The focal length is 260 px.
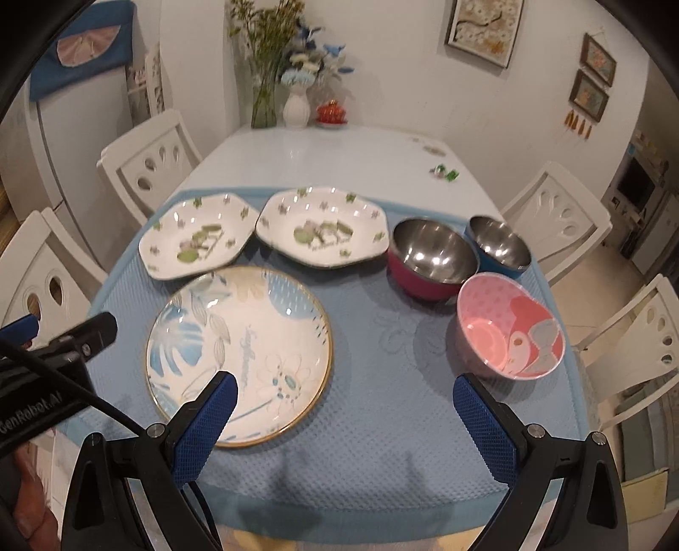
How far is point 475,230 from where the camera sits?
36.0 centimetres

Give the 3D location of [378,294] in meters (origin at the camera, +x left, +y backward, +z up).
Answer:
(-0.046, -0.321, 0.007)

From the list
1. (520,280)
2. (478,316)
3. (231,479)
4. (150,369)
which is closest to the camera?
(231,479)

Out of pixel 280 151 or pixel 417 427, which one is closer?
pixel 417 427

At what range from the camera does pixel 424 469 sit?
0.661 feet

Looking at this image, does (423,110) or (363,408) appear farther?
(423,110)

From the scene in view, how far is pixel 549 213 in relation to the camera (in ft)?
1.96

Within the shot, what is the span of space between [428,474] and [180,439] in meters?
0.23

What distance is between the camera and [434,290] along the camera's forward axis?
0.920ft

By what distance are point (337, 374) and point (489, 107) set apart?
107.0cm

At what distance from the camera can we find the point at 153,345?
21.8 cm

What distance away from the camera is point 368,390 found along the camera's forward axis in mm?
248

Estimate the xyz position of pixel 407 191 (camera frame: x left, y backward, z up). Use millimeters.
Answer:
(-140, -510, 231)

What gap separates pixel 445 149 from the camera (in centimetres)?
77.1

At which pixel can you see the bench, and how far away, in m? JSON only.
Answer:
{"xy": [323, 157], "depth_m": 0.578}

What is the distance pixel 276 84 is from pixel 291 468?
985 millimetres

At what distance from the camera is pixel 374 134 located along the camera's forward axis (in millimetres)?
763

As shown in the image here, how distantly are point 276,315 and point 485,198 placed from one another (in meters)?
0.60
